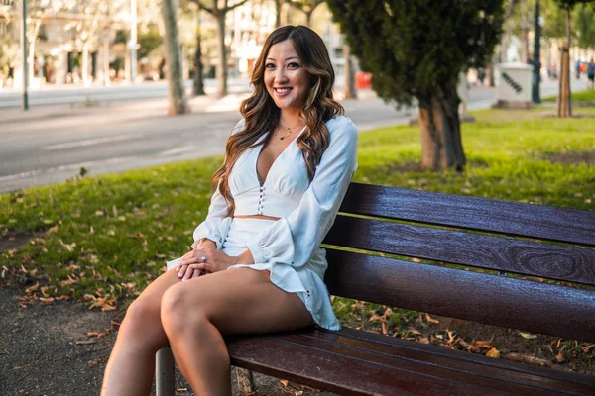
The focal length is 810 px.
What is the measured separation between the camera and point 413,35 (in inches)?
352

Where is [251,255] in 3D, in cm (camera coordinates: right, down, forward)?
(-19, 24, 331)

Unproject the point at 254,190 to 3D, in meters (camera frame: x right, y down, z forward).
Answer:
(-0.19, -0.03, 3.52)

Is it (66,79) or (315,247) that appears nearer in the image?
(315,247)

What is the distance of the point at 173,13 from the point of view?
2333 cm

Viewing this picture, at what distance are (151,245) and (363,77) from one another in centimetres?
4542

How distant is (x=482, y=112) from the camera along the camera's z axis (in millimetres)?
22359

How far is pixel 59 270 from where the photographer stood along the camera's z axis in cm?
585

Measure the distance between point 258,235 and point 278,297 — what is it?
0.38m

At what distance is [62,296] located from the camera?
17.8 feet

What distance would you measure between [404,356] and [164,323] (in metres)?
0.87

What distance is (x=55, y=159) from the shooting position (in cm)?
1341

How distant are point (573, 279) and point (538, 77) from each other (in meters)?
26.4

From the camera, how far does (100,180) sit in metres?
9.19

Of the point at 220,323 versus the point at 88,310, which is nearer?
the point at 220,323

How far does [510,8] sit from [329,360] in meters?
25.0

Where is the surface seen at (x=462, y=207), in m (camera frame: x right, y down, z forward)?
(0.67, 0.04, 3.28)

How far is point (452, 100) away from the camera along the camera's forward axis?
373 inches

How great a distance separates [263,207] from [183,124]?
58.7 feet

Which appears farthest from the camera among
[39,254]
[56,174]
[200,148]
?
[200,148]

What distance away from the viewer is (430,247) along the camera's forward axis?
10.9 feet

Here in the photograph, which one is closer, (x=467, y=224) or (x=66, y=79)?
(x=467, y=224)

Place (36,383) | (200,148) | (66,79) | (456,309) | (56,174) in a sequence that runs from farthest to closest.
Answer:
(66,79) > (200,148) > (56,174) > (36,383) > (456,309)
